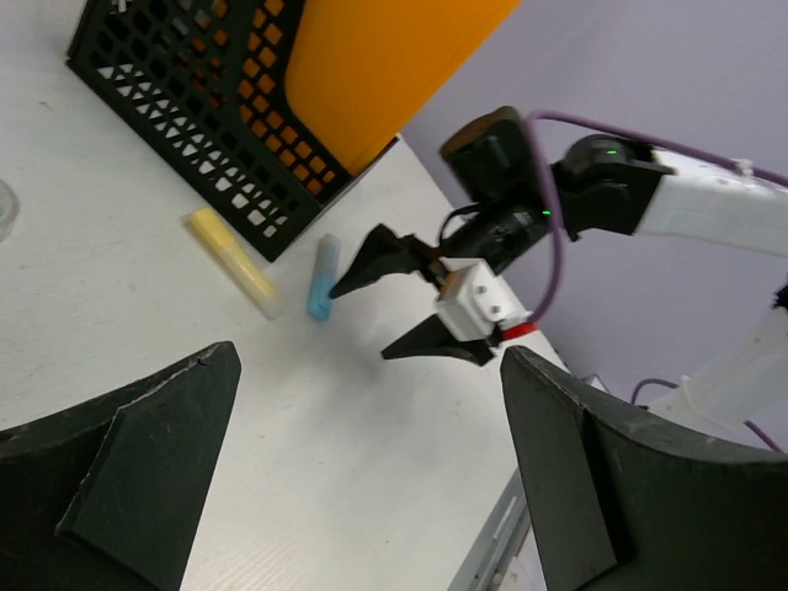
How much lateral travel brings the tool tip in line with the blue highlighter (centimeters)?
left by 5.9 cm
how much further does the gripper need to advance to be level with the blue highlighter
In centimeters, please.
24.7 cm
